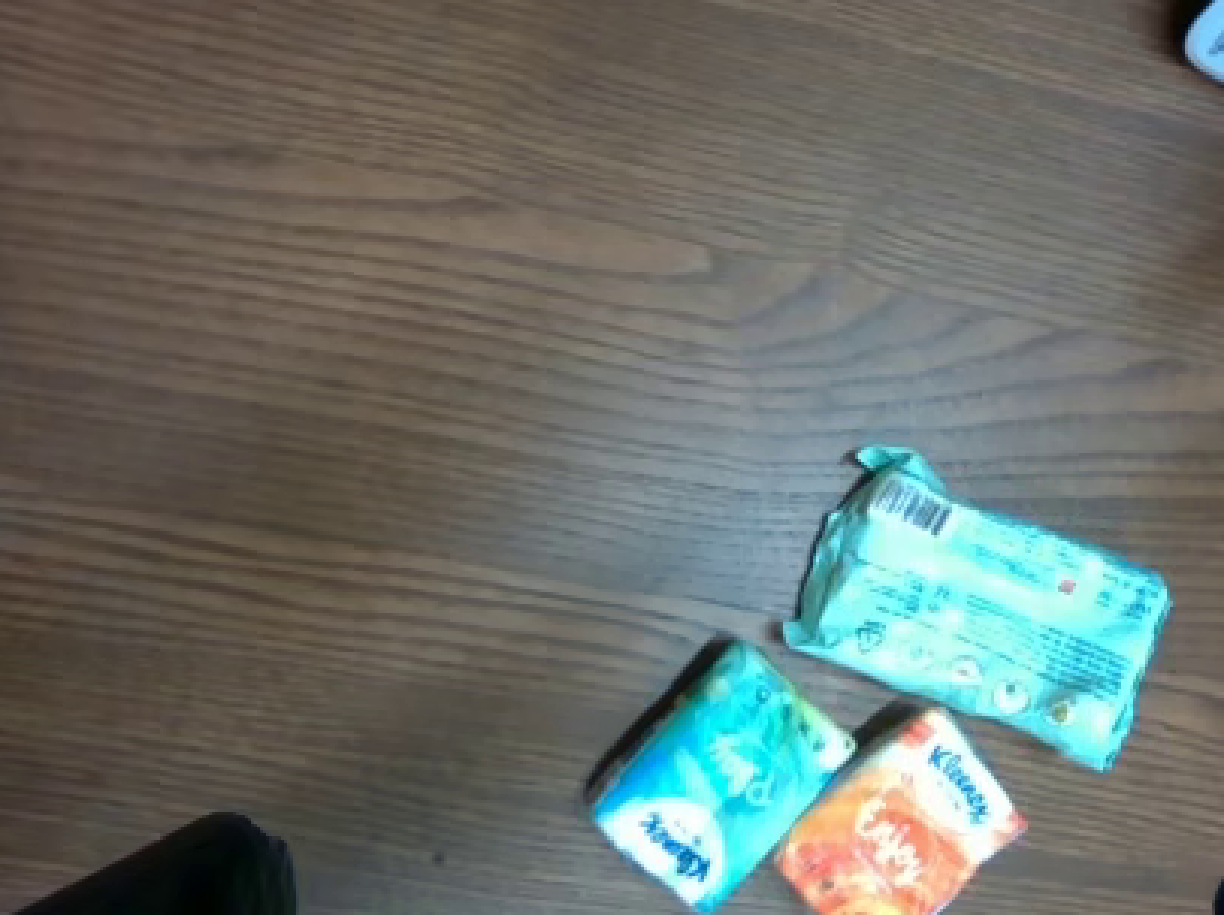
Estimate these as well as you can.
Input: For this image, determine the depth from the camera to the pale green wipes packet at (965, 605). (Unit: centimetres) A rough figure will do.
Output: 33 centimetres
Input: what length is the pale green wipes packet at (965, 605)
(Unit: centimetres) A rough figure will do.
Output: 12 centimetres
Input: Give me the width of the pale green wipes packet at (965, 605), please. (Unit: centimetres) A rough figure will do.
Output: 6 centimetres
